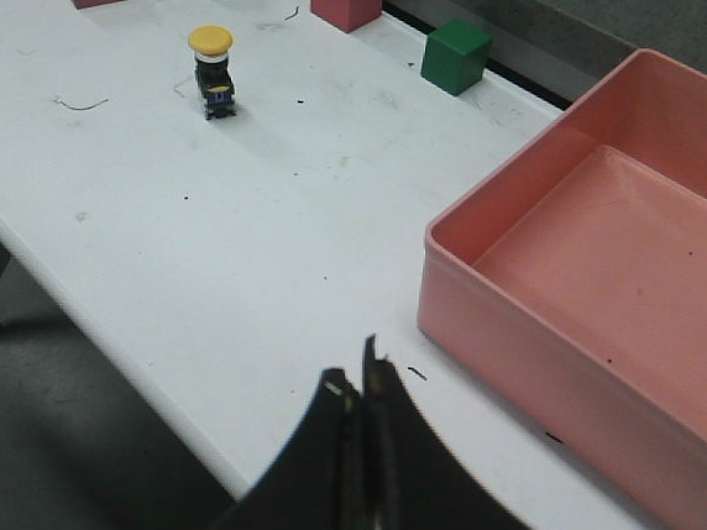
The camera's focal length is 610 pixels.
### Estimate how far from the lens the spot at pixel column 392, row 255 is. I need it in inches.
From the lens, the spot at pixel column 392, row 255 is about 19.4 inches away.

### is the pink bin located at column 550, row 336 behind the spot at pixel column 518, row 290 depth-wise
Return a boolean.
false

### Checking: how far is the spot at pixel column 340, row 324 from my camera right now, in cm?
The spot at pixel column 340, row 324 is at a depth of 45.1 centimetres.

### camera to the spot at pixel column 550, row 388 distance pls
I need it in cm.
The range from the camera to the spot at pixel column 550, row 388 is 37.4 centimetres.

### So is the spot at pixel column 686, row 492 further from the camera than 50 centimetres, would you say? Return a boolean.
false

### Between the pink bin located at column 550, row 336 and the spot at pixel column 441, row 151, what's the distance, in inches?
The Euclidean distance from the pink bin located at column 550, row 336 to the spot at pixel column 441, row 151 measures 10.8 inches.

